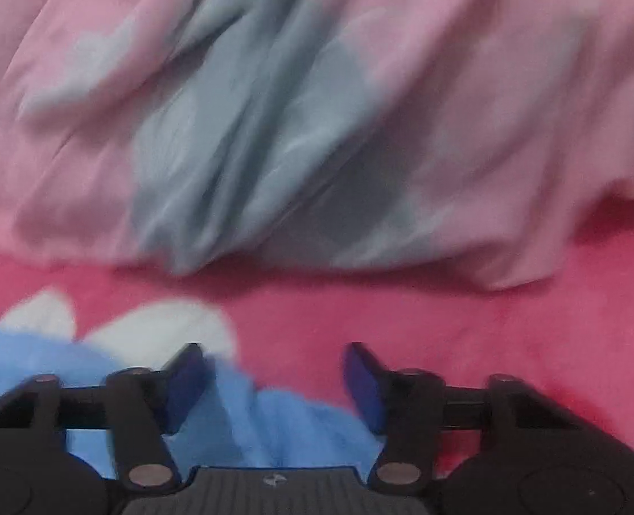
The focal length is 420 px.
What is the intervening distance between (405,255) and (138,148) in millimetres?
122

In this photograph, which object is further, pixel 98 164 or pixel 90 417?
pixel 98 164

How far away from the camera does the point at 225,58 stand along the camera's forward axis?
151 mm

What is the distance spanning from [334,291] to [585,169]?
0.395ft

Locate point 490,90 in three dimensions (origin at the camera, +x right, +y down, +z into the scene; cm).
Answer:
(5.6, -5.2, 12.1)

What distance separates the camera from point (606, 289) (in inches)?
6.42

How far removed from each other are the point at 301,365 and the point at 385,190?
3.20 inches

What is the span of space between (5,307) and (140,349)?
12.7 cm

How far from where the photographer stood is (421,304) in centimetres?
18.0

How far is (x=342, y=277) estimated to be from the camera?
0.194 m

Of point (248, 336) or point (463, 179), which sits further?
point (248, 336)

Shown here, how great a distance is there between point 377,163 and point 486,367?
0.304 ft

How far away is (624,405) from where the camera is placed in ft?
0.443

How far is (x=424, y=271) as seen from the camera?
7.35 inches

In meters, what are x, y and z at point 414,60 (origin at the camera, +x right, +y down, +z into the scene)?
(0.030, -0.058, 0.115)

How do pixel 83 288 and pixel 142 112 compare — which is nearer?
pixel 142 112

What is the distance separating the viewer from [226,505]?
55mm

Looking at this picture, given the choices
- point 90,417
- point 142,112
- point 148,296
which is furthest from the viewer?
point 148,296

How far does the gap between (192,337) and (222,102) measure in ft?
0.353

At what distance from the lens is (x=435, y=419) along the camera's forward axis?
7.7 centimetres

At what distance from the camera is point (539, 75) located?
11.6 cm

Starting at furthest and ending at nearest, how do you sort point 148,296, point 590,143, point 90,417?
point 148,296 > point 590,143 > point 90,417

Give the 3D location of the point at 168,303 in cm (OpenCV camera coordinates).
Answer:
(-7.5, 2.4, 20.5)
